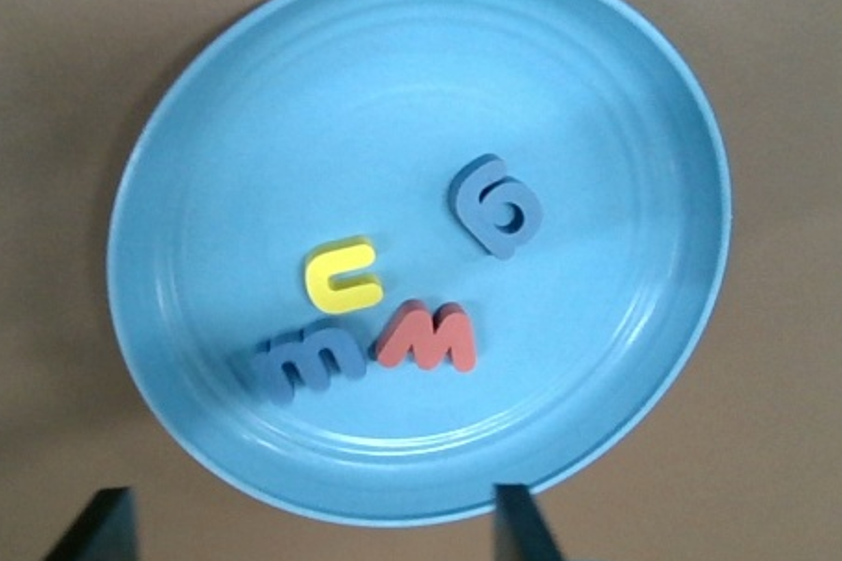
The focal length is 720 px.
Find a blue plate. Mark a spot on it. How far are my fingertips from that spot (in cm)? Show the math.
Where the fingertips would meet: pixel (315, 504), depth ≈ 16.4 cm
Blue plate: pixel (617, 130), depth ≈ 22.9 cm
Ahead = object depth - fingertip depth = 22.9 - 16.4 = 6.5 cm
Right of the fingertips ≈ 9.2 cm
Down from the fingertips ≈ -9.6 cm
Straight-line distance = √(ahead² + right² + down²) = √(6.5² + 9.2² + (-9.6)²) = 14.8 cm
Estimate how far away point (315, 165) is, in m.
0.224
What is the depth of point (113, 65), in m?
0.209
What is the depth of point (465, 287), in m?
0.249
